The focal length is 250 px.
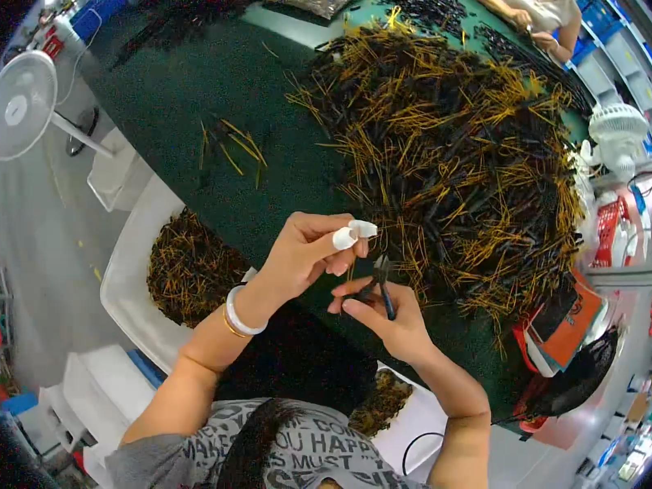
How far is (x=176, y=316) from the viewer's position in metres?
0.95

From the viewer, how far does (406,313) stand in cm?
25.7

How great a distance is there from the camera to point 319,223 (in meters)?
0.25

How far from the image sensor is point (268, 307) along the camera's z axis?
11.03 inches

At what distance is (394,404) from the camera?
998 millimetres

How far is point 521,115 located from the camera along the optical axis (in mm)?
229

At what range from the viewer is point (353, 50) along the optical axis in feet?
1.13

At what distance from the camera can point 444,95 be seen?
10.69 inches

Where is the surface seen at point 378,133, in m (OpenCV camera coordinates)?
(0.083, -0.177, 0.365)

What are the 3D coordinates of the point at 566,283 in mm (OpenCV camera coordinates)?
(511, 91, 340)

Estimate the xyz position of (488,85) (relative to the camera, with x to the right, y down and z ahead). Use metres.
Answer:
(0.234, -0.233, 0.251)

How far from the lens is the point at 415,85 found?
0.30m
